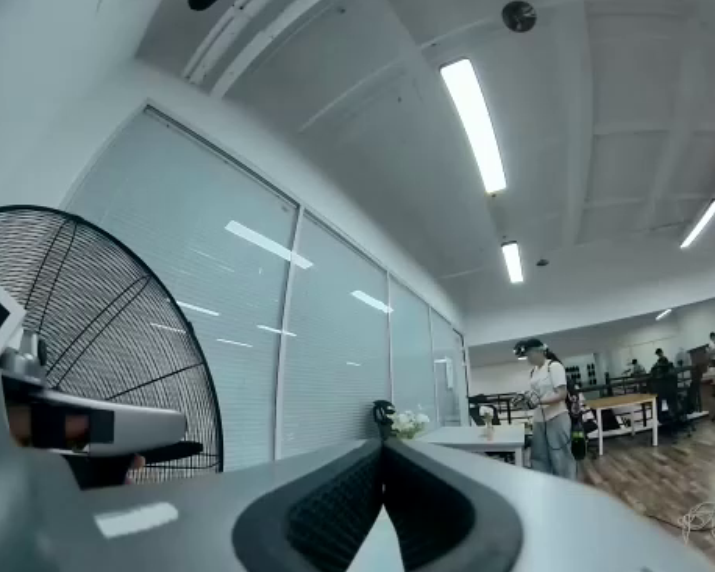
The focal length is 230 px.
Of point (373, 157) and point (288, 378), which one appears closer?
point (288, 378)

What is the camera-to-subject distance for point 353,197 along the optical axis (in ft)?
7.534

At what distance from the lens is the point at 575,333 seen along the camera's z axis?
3.558m

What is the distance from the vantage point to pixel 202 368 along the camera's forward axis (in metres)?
0.416

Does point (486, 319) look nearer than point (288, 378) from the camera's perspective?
No

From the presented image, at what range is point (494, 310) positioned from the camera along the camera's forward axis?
14.546ft

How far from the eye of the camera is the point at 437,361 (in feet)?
9.611

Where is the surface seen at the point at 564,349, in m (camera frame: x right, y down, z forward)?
(4.508, 1.248, 3.913)

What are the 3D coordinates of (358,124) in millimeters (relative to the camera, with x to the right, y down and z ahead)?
(-21, -1675, 2268)

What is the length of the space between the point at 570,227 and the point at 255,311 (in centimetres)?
482.9

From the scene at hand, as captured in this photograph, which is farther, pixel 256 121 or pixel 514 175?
pixel 514 175

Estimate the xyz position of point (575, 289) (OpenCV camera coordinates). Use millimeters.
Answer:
(4213, -73, 3535)

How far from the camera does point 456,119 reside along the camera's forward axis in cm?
211.3

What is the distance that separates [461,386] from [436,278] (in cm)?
194.2

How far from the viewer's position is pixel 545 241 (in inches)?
142.67

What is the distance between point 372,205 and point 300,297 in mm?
1584

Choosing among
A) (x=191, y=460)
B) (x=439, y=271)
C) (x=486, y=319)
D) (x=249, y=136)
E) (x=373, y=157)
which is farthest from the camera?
(x=486, y=319)

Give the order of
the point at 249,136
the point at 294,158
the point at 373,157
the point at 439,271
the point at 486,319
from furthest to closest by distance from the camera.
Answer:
the point at 486,319, the point at 439,271, the point at 373,157, the point at 294,158, the point at 249,136

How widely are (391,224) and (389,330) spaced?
54.17 inches

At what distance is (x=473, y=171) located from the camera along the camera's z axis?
2.611 metres

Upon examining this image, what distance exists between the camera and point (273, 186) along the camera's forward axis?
4.762 feet

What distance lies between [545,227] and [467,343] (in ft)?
8.943

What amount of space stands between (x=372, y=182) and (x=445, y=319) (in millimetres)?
2381
